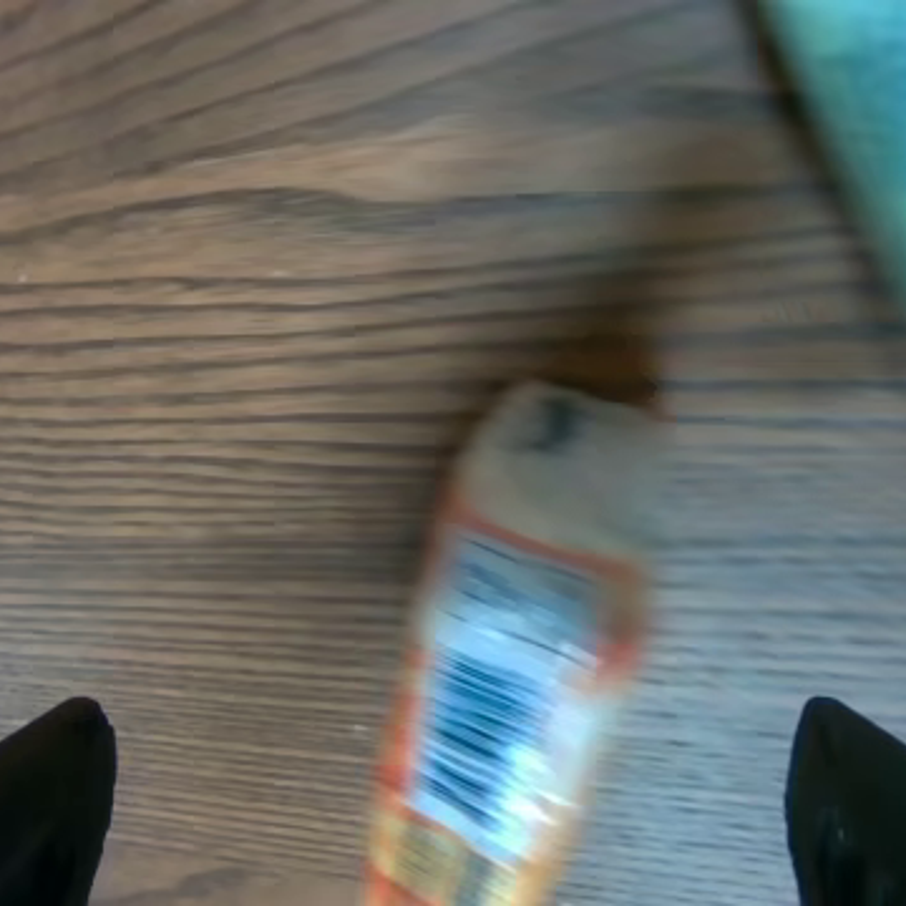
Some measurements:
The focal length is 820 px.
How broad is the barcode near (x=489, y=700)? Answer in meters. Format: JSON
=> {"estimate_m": 0.017}
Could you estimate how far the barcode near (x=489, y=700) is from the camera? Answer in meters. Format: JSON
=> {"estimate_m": 0.129}
